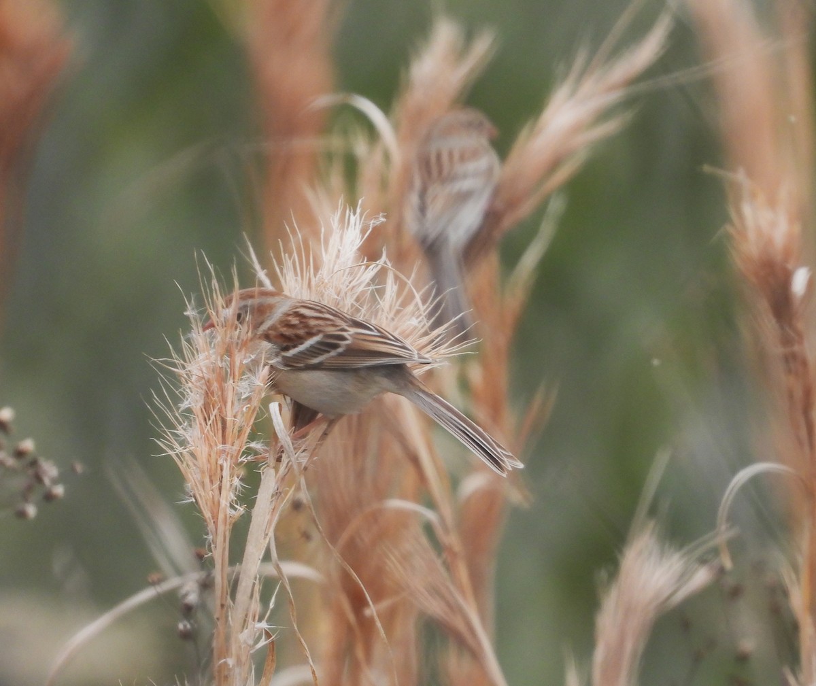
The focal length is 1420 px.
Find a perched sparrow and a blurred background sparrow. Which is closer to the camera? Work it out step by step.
Perched sparrow: pixel (346, 366), depth ≈ 51.9 cm
Blurred background sparrow: pixel (452, 204), depth ≈ 80.4 cm
Compare the depths: 51.9 < 80.4
Answer: perched sparrow
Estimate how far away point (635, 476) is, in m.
0.938
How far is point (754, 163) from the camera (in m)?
0.630
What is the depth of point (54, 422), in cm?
83.0
